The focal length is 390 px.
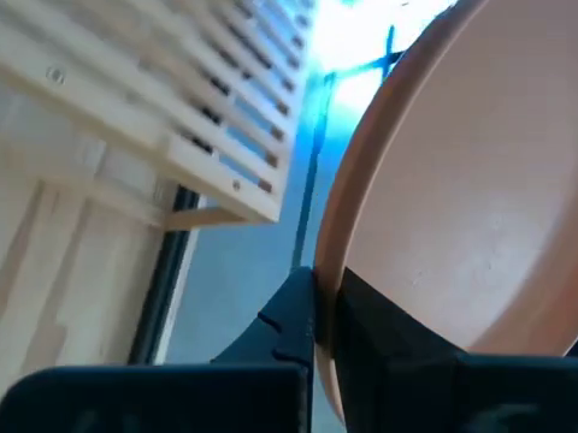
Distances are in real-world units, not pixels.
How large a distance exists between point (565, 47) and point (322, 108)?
2.28 metres

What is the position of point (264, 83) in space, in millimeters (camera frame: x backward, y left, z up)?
(-345, 22, 118)

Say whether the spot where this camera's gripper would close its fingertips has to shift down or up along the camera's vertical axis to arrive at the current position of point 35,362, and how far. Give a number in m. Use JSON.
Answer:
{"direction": "down", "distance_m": 0.110}

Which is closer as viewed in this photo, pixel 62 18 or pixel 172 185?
pixel 62 18

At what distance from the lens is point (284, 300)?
0.08 m

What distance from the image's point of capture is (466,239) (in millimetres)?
147

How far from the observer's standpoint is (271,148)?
13.59 inches

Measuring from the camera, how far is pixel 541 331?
0.19 meters

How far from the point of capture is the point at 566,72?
14.0 centimetres

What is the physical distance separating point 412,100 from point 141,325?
1.316ft

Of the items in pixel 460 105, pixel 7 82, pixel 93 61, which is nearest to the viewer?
pixel 460 105

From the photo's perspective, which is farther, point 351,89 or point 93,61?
point 351,89

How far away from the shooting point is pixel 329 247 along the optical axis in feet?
0.30

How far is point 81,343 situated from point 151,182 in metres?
0.18

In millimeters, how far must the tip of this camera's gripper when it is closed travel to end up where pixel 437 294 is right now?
63

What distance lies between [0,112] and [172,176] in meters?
0.18

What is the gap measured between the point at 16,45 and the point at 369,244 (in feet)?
0.66

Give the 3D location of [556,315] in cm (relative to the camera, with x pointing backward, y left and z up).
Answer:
(-18.8, -12.9, -4.8)

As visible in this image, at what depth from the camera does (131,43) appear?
420 mm

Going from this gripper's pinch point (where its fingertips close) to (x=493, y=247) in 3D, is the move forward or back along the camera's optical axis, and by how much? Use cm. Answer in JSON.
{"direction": "forward", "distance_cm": 4.8}

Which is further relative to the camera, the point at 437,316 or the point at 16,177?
the point at 16,177

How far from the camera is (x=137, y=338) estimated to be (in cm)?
40.9

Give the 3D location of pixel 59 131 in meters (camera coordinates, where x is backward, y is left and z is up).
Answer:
(-0.363, 0.217, 0.080)

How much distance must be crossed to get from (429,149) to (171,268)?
367mm

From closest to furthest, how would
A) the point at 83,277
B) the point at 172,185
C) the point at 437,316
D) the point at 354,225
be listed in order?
the point at 354,225, the point at 437,316, the point at 83,277, the point at 172,185

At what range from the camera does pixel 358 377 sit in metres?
0.07

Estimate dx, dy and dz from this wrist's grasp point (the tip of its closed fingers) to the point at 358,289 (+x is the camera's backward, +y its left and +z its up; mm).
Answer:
(21, -6, 2)
